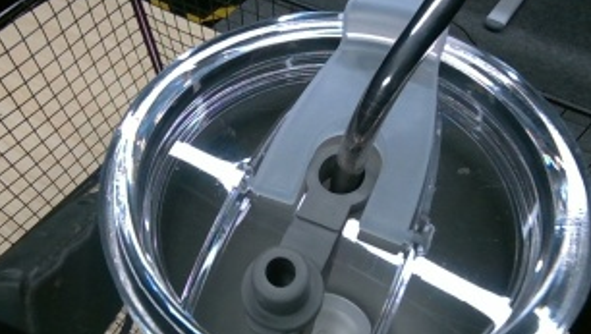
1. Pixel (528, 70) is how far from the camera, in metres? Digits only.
1.37
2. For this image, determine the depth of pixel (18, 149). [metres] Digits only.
0.38
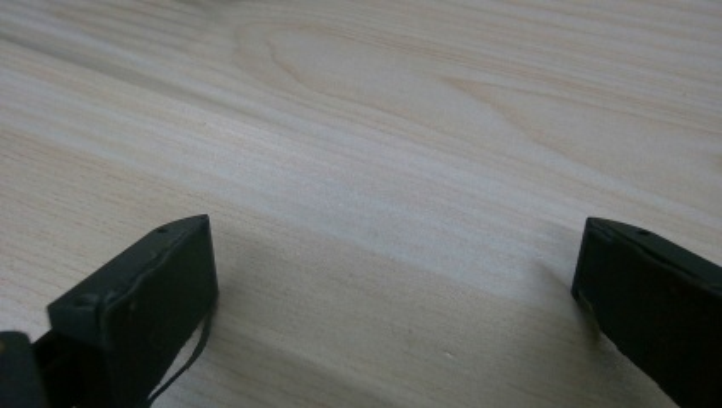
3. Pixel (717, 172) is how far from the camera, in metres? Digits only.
0.11
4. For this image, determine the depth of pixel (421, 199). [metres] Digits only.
0.11
